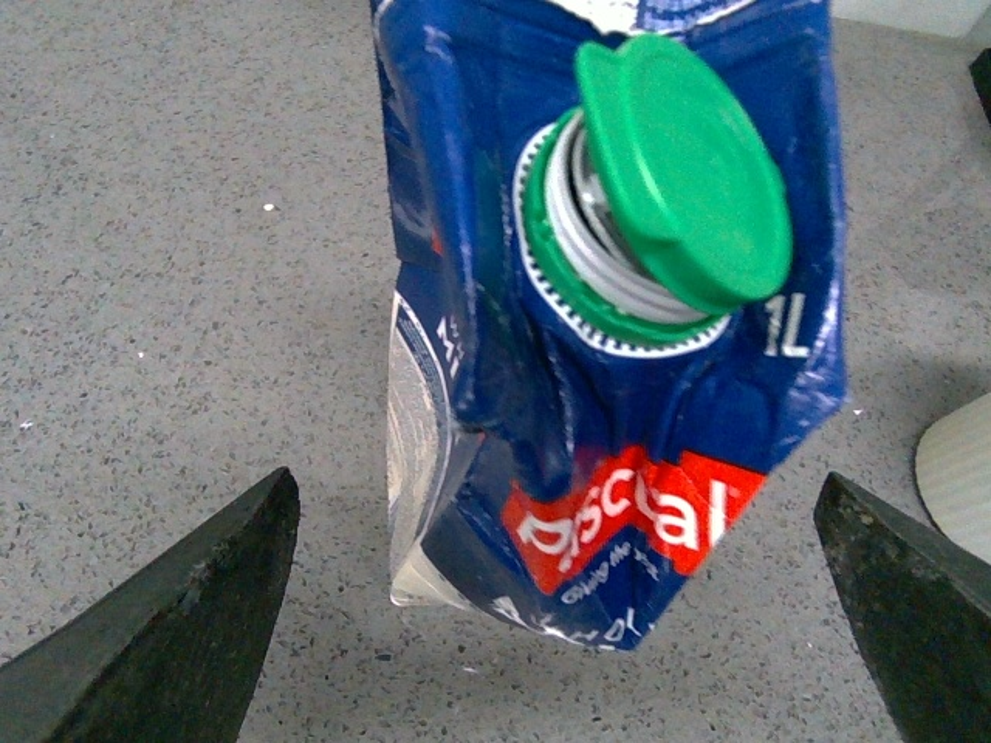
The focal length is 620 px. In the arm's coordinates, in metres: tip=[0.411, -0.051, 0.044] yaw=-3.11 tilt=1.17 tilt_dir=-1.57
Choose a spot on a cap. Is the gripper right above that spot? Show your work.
Cap: pixel (680, 171)
Where the gripper would land: (557, 493)
Error right in the picture ≈ 0.001 m
Error up in the picture ≈ 0.006 m
Picture right, in the arm's axes = (cos(yaw), sin(yaw)) = (cos(-3.11), sin(-3.11)) = (-1.000, -0.032)
Picture up, in the arm's axes = (-sin(yaw), cos(yaw)) = (0.032, -1.000)
Move = error right * picture right + error up * picture up = 0.001 * (-1.000, -0.032) + 0.006 * (0.032, -1.000) = (-0.001, -0.006) m
New position = tip + move = (0.411, -0.051) + (-0.001, -0.006) = (0.410, -0.057) m
Distance to move = sqrt((-0.001)^2 + (-0.006)^2) = 0.006 m
Lined up (within 0.02 m)? 0.006 < 0.02, so yes
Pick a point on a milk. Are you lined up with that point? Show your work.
Milk: pixel (618, 465)
Where the gripper would land: (557, 493)
Error right in the picture ≈ 0.006 m
Error up in the picture ≈ -0.002 m
Picture right, in the arm's axes = (cos(yaw), sin(yaw)) = (cos(-3.11), sin(-3.11)) = (-1.000, -0.032)
Picture up, in the arm's axes = (-sin(yaw), cos(yaw)) = (0.032, -1.000)
Move = error right * picture right + error up * picture up = 0.006 * (-1.000, -0.032) + (-0.002) * (0.032, -1.000) = (-0.006, 0.002) m
New position = tip + move = (0.411, -0.051) + (-0.006, 0.002) = (0.405, -0.049) m
Distance to move = sqrt((-0.006)^2 + 0.002^2) = 0.006 m
Lined up (within 0.02 m)? 0.006 < 0.02, so yes
